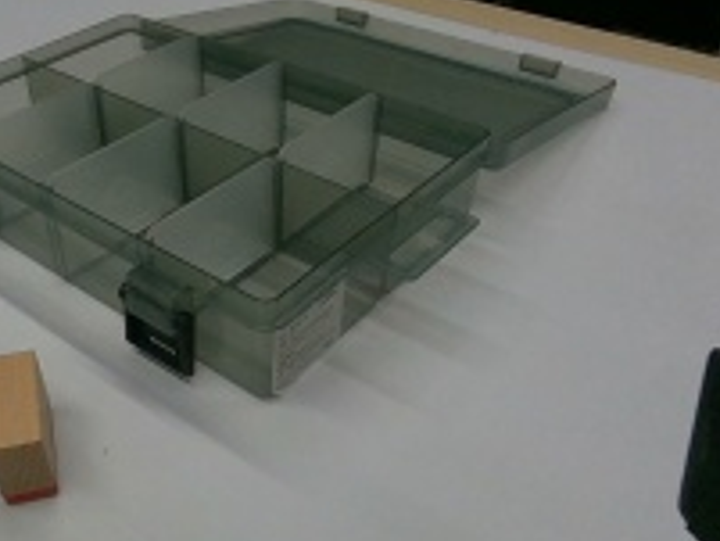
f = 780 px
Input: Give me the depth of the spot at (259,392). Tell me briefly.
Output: From where the picture was taken, the spot at (259,392) is about 23.4 centimetres away.
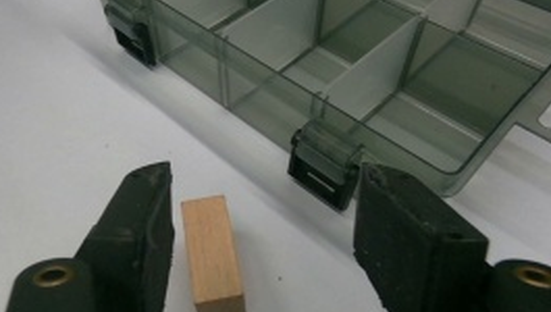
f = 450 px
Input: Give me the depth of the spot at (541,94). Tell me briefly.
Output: From where the picture was taken, the spot at (541,94) is about 16.9 centimetres away.
